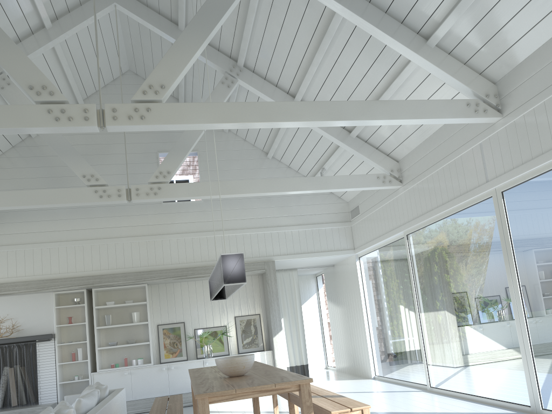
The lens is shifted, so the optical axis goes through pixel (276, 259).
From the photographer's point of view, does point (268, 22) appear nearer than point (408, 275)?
Yes

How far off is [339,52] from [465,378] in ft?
14.4

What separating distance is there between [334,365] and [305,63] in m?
8.23

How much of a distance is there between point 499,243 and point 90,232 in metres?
6.60

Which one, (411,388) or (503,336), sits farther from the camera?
(411,388)

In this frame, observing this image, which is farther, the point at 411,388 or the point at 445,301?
the point at 411,388

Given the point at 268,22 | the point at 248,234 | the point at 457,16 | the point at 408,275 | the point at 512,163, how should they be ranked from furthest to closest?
the point at 248,234, the point at 408,275, the point at 268,22, the point at 512,163, the point at 457,16

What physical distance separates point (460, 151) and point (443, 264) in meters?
1.51

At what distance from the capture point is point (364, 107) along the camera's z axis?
4.68 m

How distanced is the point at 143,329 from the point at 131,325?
0.78 ft

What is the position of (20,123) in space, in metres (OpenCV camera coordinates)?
(-2.16, -1.15, 4.02)

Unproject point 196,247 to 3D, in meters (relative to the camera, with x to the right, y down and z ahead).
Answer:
(-1.47, -0.22, 8.77)

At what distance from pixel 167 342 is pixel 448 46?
651 centimetres

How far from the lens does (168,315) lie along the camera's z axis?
8818 millimetres

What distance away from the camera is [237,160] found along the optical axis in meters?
9.20

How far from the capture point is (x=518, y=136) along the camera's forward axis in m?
4.80

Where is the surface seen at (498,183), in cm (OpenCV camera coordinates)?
(240, -82, 513)

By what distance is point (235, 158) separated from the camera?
362 inches

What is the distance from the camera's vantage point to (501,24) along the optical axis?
442cm

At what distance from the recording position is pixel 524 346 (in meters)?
4.97

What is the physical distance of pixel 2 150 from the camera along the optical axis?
8.29 metres

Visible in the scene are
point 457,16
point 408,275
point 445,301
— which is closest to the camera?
point 457,16

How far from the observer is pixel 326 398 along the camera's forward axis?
451cm
